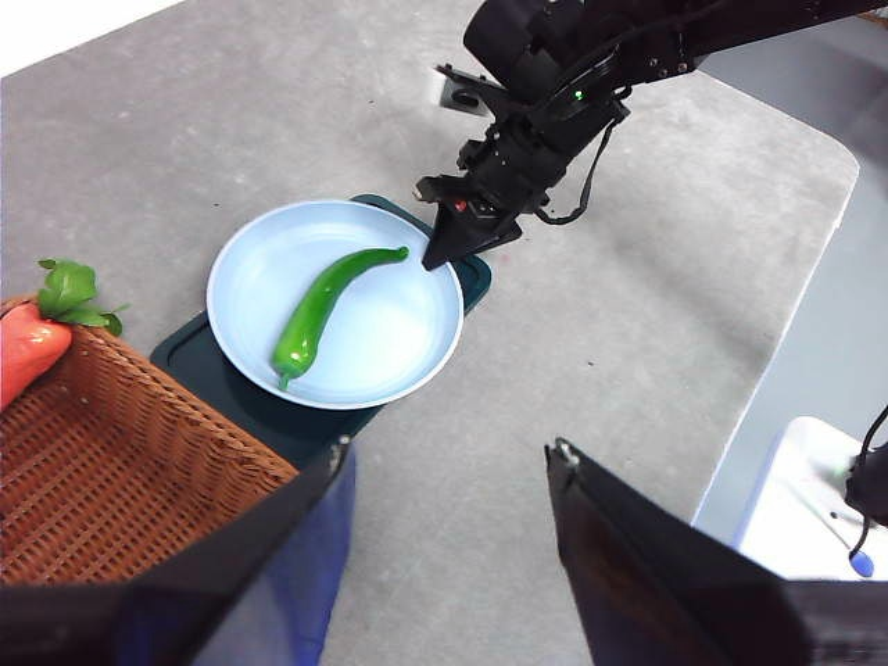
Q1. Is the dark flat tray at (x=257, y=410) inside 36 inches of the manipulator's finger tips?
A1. Yes

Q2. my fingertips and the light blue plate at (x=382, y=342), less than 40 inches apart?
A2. Yes

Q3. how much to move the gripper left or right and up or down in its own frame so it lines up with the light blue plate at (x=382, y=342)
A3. 2.4 inches to the left, 4.7 inches down

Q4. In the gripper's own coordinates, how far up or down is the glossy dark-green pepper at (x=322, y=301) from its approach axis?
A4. 3.4 inches down

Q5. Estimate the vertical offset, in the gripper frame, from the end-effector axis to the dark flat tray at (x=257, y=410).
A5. 5.8 inches down

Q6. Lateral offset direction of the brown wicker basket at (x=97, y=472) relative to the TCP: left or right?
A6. Left

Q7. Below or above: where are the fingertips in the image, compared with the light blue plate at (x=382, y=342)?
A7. Below

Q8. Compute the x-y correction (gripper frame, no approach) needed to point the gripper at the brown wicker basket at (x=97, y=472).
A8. 9.5 inches to the left, 6.5 inches down

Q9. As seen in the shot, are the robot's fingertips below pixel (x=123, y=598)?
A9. No

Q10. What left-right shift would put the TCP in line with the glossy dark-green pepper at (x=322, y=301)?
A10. 4.3 inches to the left

